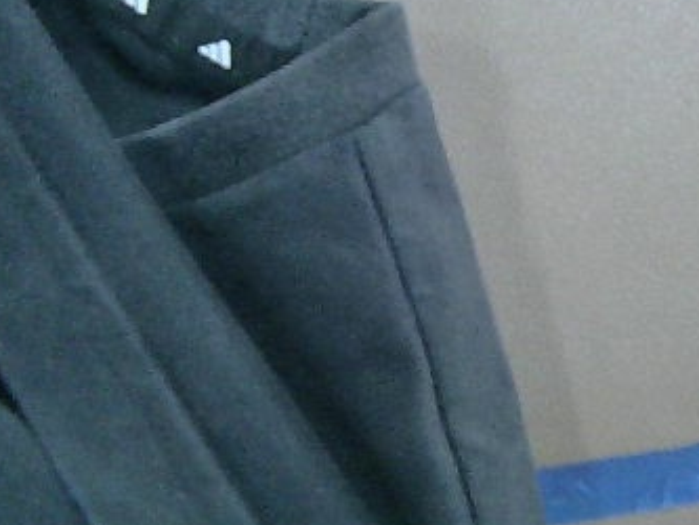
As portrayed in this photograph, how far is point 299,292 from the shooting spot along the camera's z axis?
6.50 inches

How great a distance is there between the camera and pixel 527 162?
0.178 meters

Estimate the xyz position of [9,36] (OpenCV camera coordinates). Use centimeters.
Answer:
(-6.0, -4.0, 17.7)

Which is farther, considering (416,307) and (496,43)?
(496,43)

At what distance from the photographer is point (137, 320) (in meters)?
0.163

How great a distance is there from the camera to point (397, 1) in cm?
18.8

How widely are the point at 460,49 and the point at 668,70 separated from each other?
0.129 ft

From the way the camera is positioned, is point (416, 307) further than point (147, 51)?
No

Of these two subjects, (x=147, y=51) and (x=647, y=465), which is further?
(x=147, y=51)

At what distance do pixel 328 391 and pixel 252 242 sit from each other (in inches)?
1.13

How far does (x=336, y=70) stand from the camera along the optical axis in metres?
0.169

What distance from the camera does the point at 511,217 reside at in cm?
17.6

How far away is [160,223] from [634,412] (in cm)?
8.8

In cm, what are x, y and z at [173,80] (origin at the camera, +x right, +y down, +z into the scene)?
(-3.3, -3.4, 18.5)

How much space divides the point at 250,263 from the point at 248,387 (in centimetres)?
2.1

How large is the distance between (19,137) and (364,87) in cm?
6.0

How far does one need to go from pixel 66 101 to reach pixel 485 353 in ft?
0.279

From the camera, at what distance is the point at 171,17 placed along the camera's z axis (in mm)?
184

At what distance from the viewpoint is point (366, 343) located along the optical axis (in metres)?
0.160

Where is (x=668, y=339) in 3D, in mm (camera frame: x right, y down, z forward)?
(56, 13, 167)

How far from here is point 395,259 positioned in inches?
6.37
